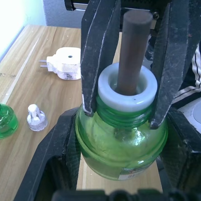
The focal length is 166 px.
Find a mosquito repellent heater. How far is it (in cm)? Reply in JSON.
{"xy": [66, 63], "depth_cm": 30.7}
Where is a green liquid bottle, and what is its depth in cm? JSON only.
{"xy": [121, 138], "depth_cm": 6.5}
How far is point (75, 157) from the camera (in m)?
0.070
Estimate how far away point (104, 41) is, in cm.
6.6
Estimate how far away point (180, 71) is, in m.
0.060
